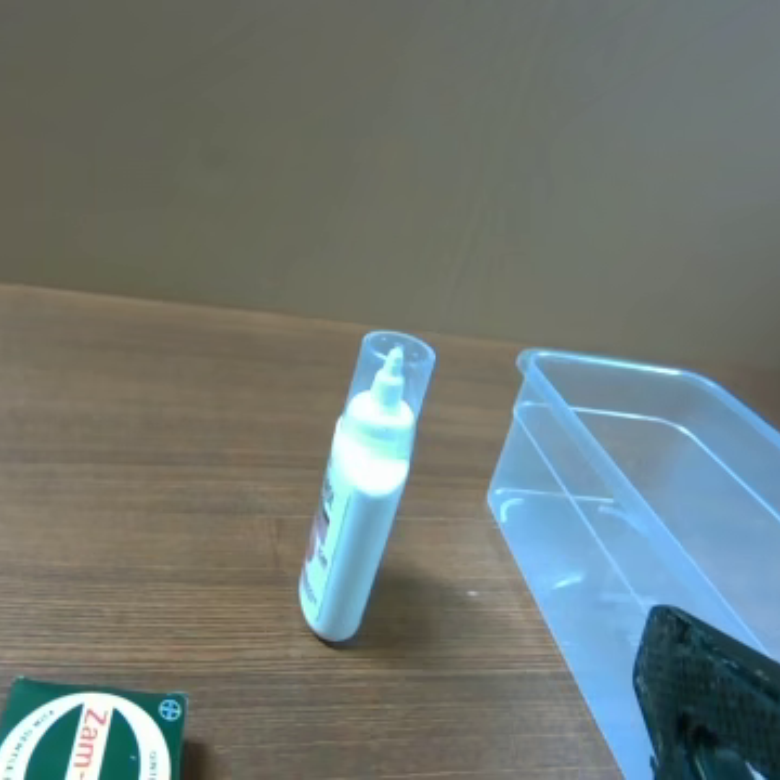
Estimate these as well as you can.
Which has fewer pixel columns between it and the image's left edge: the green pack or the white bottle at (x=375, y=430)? the green pack
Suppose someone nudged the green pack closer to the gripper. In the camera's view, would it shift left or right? right
